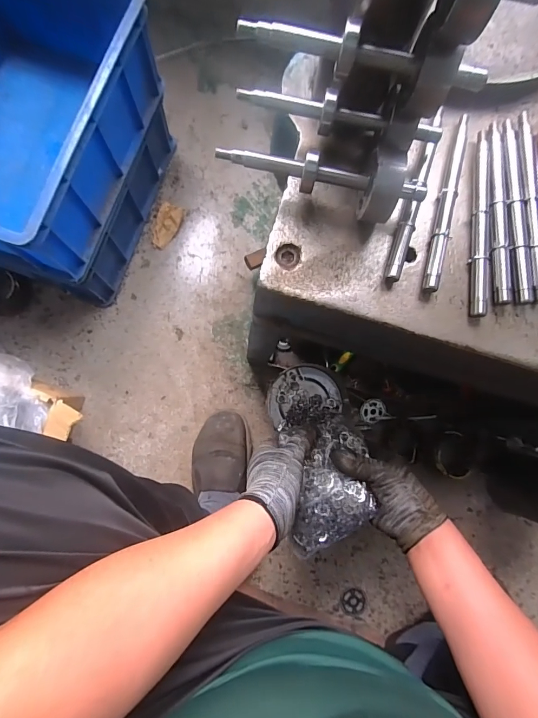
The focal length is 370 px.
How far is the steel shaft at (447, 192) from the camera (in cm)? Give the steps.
Edge pixels: (464, 113), (427, 294)
Physical size ≈ 15.6 cm
Apparent size = √((464 − 427)² + (294 − 113)²) = 185 px
Distance = focal length × physical size / apparent size = 370 × 15.6 / 185 = 31.2 cm
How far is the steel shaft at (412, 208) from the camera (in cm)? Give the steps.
Edge pixels: (439, 109), (388, 287)
Physical size ≈ 15.6 cm
Apparent size = √((439 − 388)² + (287 − 109)²) = 185 px
Distance = focal length × physical size / apparent size = 370 × 15.6 / 185 = 31.2 cm
